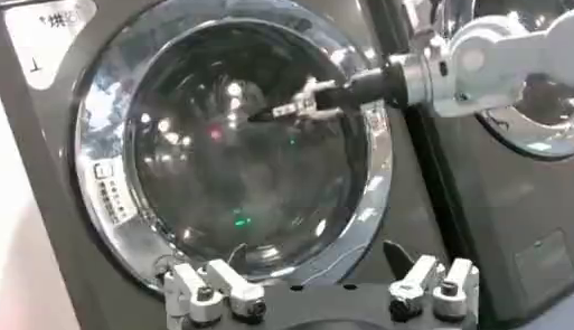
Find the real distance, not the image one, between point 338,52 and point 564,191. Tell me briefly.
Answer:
Straight line: 62.4 centimeters.
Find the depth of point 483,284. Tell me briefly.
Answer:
Approximately 74.8 centimeters.
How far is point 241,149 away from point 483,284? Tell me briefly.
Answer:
It's about 56.7 centimeters.
